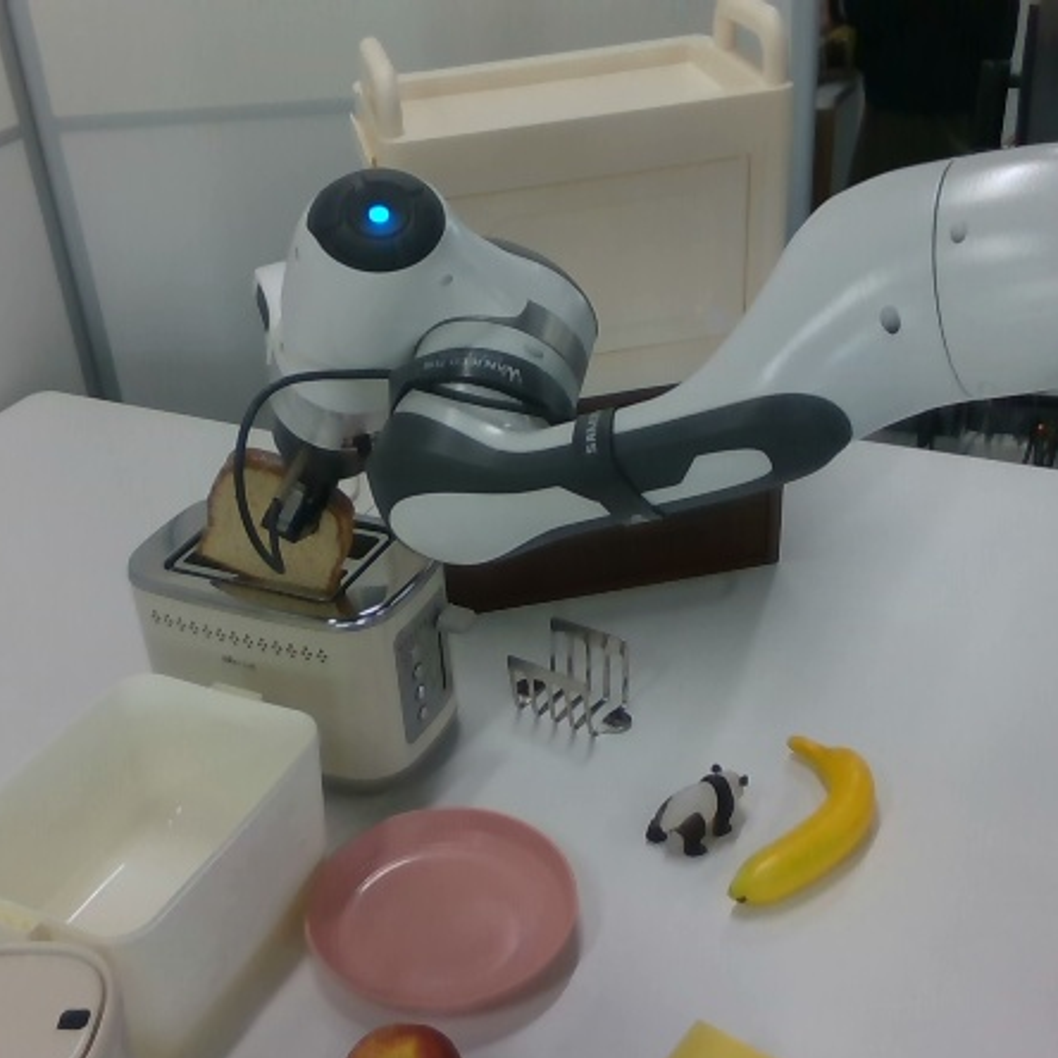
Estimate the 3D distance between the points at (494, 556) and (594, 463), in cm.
9.6
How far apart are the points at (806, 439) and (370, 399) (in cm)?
27.5
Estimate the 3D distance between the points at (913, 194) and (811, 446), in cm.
11.9
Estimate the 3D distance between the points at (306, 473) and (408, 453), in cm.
20.6
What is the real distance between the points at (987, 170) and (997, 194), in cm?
1.8
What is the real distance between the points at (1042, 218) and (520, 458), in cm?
26.0
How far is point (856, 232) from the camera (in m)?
0.651
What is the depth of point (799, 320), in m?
0.657
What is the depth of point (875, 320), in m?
0.642
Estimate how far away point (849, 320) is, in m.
0.646
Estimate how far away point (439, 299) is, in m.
0.767
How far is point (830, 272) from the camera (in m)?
0.653
